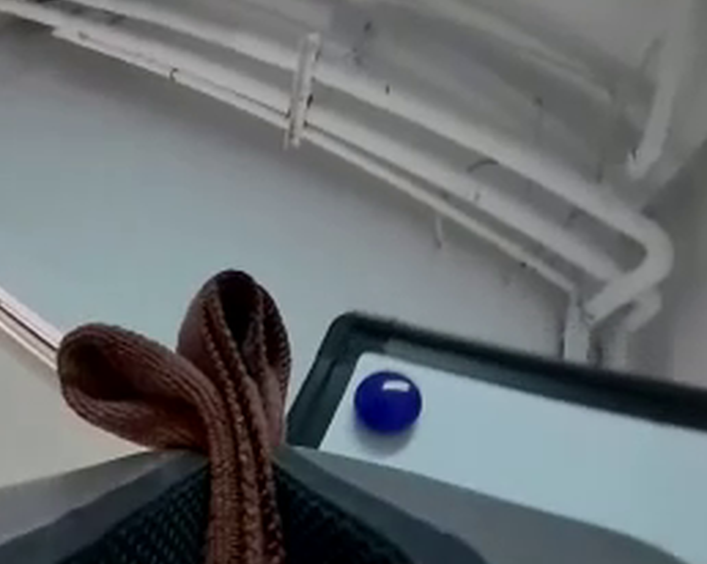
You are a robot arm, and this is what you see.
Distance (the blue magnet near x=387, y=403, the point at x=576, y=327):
1.58 m
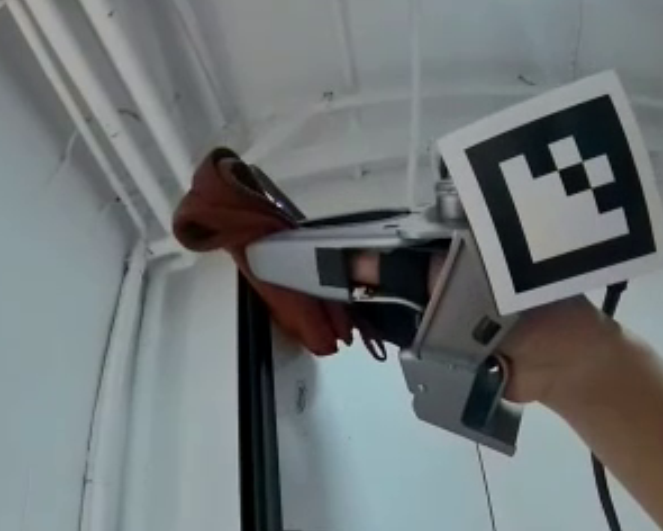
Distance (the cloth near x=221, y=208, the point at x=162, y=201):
1.58 m
